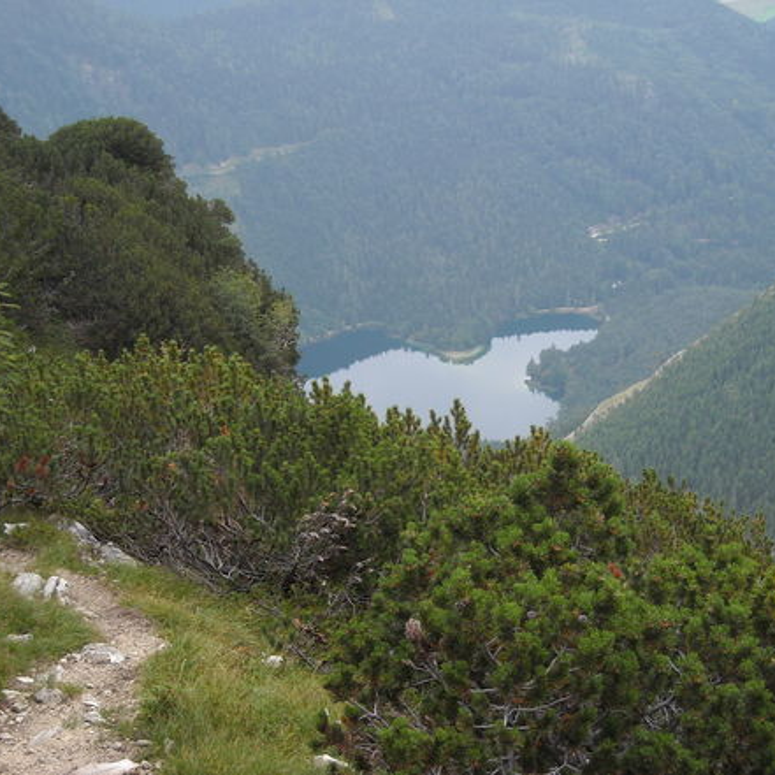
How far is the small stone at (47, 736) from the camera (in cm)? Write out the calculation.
Edges: (29, 744), (61, 727)
Physical span ≈ 27.2 cm
Span in pixels = √((61 − 29)² + (744 − 727)²) = 36 px
Focal length ≈ 900 px
Depth = focal length × physical span ÷ span in pixels = 900 × 27.2 ÷ 36 = 680.0 cm
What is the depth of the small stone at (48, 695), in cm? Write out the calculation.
Edges: (32, 695), (64, 695)
Physical span ≈ 26.1 cm
Span in pixels = 64 − 32 = 32 px
Depth = focal length × physical span ÷ span in pixels = 900 × 26.1 ÷ 32 = 734.1 cm
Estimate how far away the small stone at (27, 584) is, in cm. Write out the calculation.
Edges: (12, 583), (43, 583)
Physical span ≈ 31.4 cm
Span in pixels = 43 − 12 = 31 px
Depth = focal length × physical span ÷ span in pixels = 900 × 31.4 ÷ 31 = 911.6 cm
